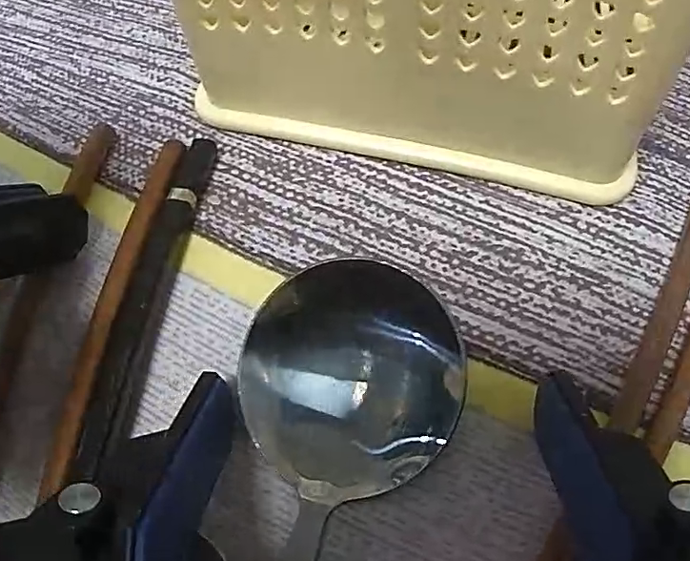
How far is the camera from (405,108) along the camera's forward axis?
14.3 centimetres

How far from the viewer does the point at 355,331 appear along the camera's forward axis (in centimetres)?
11.3

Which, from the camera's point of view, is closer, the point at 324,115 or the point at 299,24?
the point at 299,24

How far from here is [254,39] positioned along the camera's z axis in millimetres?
138

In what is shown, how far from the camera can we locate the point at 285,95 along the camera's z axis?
6.05 inches

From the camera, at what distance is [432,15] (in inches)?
4.54

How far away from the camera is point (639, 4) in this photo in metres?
0.095

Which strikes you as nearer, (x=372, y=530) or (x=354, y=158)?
(x=372, y=530)

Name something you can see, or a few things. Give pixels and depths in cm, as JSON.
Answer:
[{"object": "large steel spoon", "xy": [352, 371], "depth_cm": 11.0}]

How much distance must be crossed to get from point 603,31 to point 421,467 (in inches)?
3.78

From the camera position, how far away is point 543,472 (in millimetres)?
115

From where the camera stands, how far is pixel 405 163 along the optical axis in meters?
0.158

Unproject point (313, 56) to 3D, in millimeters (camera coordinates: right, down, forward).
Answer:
(-8, -55, 138)

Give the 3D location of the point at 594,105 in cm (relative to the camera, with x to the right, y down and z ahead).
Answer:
(5.7, -4.0, 12.2)

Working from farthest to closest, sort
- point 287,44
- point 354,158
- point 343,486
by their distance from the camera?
point 354,158
point 287,44
point 343,486

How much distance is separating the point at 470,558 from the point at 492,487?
0.63 inches

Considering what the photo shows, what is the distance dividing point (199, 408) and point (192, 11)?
0.097 meters
